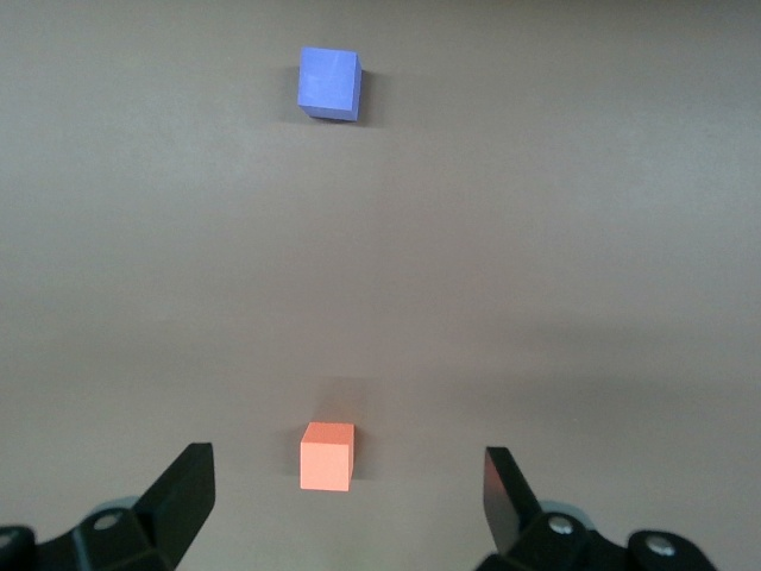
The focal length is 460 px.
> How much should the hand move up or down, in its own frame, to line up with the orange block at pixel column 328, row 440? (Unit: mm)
Down: 178 millimetres
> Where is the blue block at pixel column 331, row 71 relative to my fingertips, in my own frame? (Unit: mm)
Left: 42 millimetres, up: 250 millimetres and forward: 357 millimetres
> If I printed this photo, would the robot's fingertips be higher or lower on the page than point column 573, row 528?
Higher
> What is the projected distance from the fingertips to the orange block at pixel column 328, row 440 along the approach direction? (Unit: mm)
~391 millimetres
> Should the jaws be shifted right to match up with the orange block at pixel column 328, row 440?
No
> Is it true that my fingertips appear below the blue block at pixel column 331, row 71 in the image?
Yes
